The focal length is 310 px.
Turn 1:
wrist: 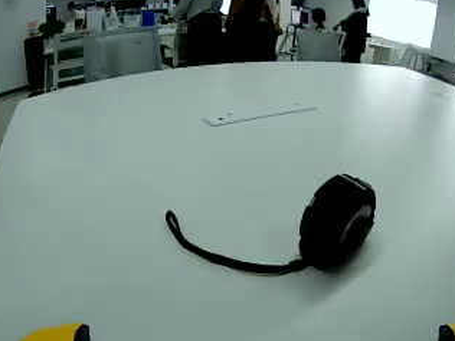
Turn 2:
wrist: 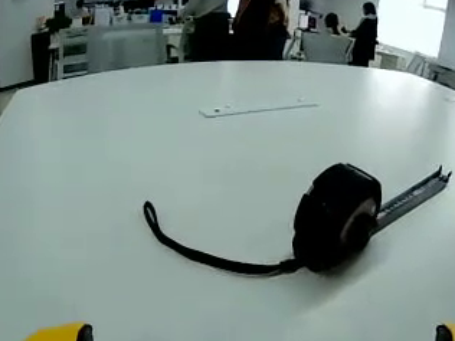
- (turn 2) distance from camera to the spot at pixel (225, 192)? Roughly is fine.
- 35 cm
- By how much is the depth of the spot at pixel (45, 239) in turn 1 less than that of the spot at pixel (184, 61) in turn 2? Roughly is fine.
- 283 cm
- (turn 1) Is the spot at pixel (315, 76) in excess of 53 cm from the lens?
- Yes
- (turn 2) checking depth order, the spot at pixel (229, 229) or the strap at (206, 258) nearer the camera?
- The strap at (206, 258)
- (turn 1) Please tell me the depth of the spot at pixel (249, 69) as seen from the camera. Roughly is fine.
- 116 cm
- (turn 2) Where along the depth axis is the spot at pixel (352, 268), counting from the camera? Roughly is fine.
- 25 cm
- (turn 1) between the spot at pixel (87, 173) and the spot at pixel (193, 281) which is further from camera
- The spot at pixel (87, 173)
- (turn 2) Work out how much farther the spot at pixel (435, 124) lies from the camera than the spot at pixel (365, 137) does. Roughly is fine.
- 16 cm
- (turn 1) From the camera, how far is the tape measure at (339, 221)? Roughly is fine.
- 26 cm
